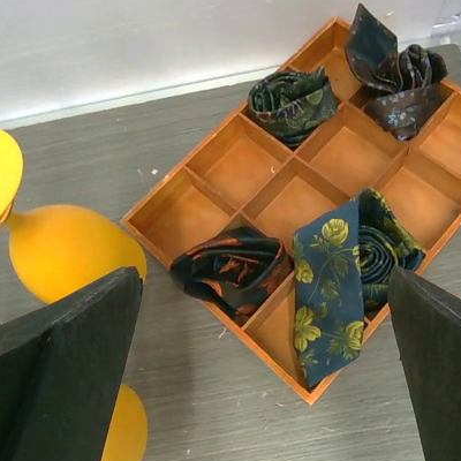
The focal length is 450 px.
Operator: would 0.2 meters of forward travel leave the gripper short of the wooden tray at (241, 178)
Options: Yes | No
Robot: Yes
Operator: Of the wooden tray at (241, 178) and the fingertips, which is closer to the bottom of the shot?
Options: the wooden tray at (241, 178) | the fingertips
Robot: the fingertips
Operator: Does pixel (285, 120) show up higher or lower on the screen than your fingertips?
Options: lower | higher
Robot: higher
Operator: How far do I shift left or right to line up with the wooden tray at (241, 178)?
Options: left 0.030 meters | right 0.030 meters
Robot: left 0.030 meters
